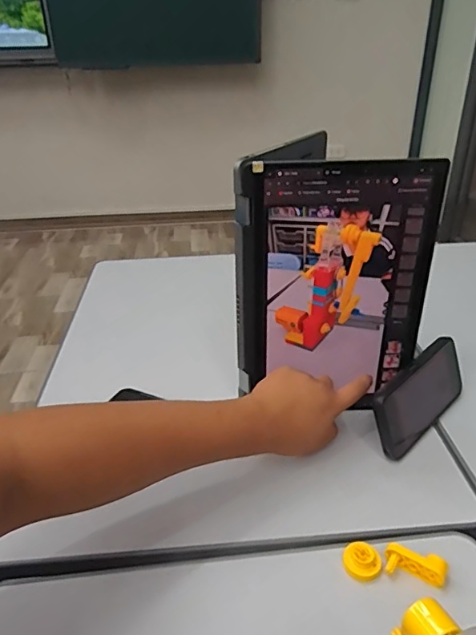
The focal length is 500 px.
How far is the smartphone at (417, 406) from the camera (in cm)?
58.6
